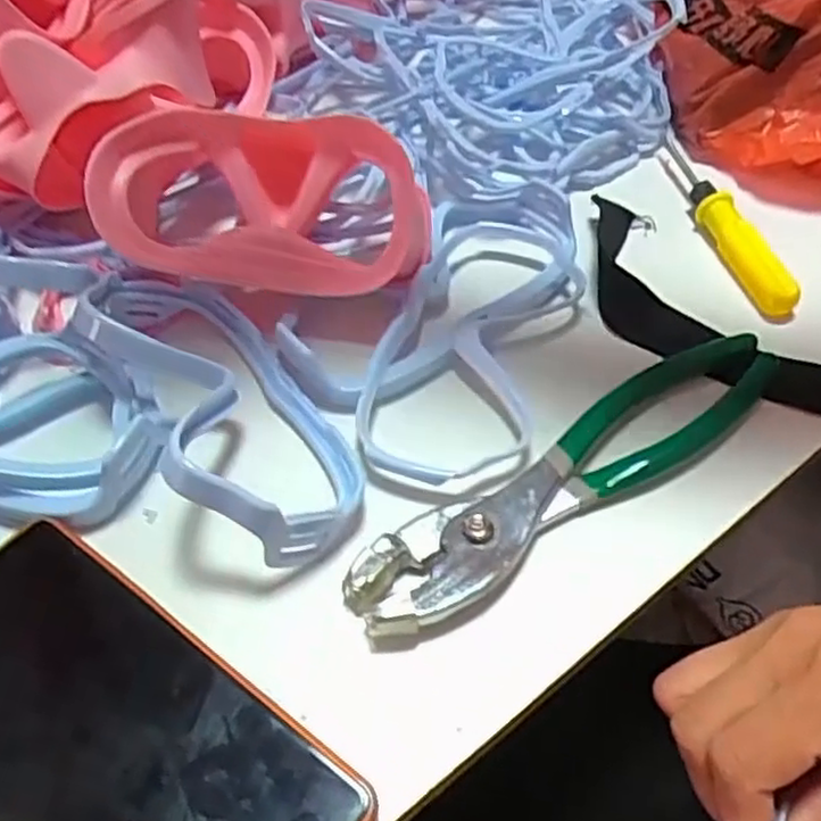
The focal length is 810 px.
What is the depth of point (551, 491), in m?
0.30
